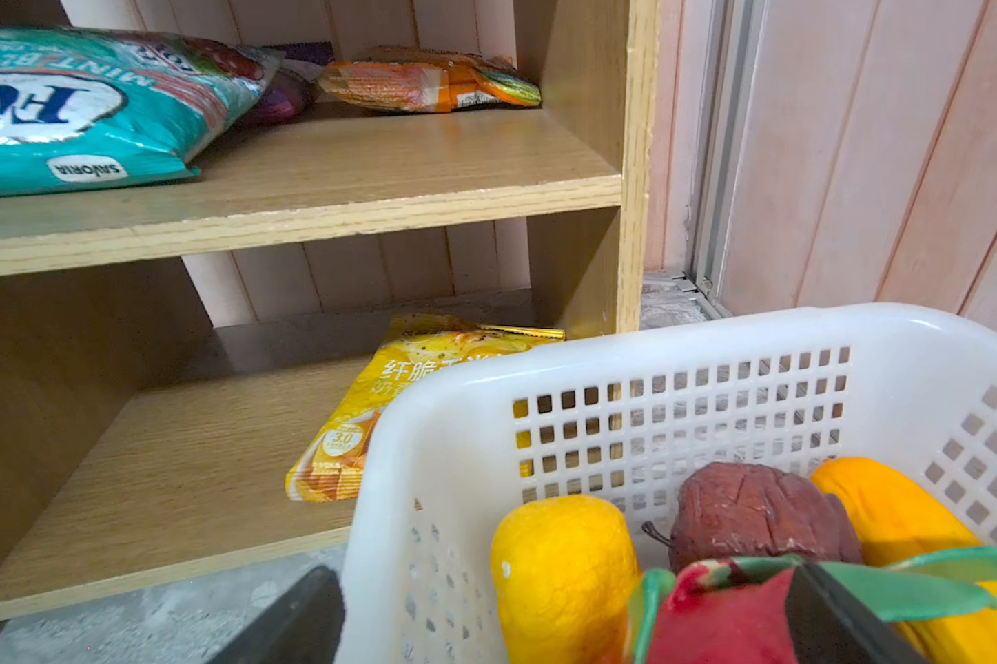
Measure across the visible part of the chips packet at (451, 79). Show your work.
Physical size: about 12.2 cm
Edges: (320, 78), (527, 81)
Apparent size = sqrt((527 - 320)^2 + (81 - 78)^2) = 207 px
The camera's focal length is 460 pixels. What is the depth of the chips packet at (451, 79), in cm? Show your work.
Distance = focal length * physical size / apparent size = 460 * 12.2 / 207 = 27.1 cm
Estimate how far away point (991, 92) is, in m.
0.251
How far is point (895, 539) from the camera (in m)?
0.180
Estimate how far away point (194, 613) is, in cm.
21.9
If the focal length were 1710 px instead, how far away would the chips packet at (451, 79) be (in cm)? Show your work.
Distance = focal length * physical size / apparent size = 1710 * 12.2 / 207 = 100.8 cm
